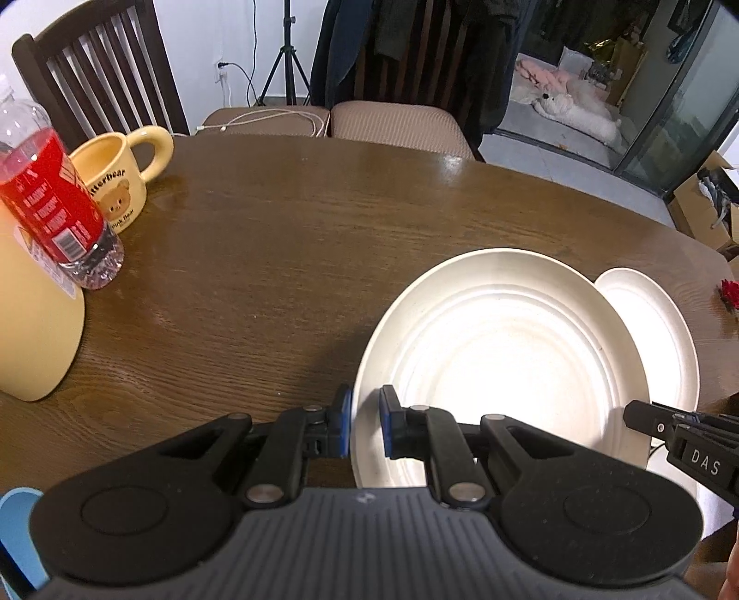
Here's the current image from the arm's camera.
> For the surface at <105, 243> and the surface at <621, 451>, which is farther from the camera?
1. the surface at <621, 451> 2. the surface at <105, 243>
2
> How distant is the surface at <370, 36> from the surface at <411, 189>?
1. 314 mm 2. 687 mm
2
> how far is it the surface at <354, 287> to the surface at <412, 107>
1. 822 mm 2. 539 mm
1
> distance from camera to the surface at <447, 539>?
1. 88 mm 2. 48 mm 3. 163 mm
2
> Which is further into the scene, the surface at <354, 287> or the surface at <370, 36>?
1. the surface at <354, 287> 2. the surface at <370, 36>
2
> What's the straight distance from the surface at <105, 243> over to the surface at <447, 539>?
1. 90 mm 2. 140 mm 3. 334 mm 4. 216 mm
3
